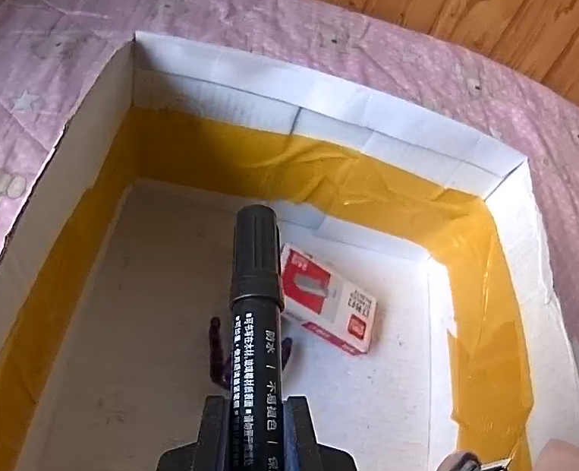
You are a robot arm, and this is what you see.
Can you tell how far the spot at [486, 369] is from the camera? 230 mm
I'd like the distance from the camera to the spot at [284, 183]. 282 mm
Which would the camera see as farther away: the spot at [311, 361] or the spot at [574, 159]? the spot at [574, 159]
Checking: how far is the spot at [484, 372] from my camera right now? 232 mm
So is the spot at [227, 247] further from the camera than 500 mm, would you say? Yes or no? no
